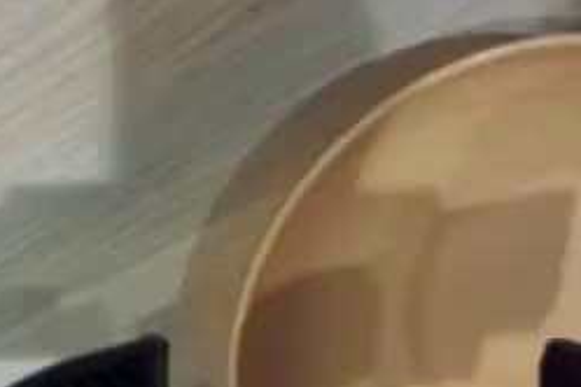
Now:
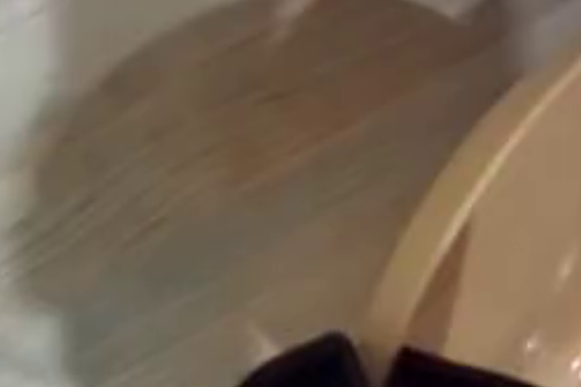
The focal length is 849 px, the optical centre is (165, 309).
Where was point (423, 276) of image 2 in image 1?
moved
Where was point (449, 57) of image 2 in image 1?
out of view
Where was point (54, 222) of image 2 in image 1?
[106, 1]
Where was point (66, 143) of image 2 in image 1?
out of view
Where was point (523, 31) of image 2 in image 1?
out of view
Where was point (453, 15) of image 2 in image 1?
out of view
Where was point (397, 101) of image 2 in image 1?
out of view
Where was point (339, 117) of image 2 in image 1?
out of view
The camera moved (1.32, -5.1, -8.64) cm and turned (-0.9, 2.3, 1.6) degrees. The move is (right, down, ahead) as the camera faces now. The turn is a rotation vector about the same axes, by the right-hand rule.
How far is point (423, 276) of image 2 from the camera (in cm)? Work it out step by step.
Same point in image 1: it moved, so can't triangulate
Depth ≈ 18.4 cm
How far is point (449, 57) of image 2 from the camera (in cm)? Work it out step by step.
Same point in image 1: out of view, so can't triangulate
Depth ≈ 30.8 cm
